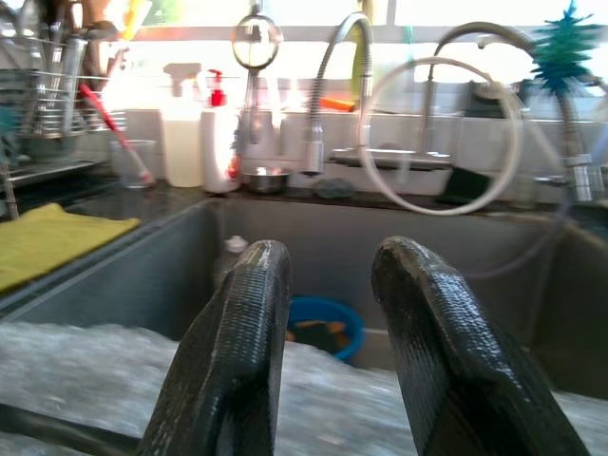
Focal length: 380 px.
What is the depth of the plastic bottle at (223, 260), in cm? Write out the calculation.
Physical size ≈ 7.8 cm
Endpoints: (213, 276), (240, 237)
Size in the image = √((240 - 213)² + (276 - 237)²) = 47 px
Depth = focal length × physical size / size in the image = 380 × 7.8 / 47 = 63.1 cm
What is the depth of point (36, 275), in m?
0.32
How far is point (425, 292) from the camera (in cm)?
7.0
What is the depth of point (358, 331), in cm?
58.2
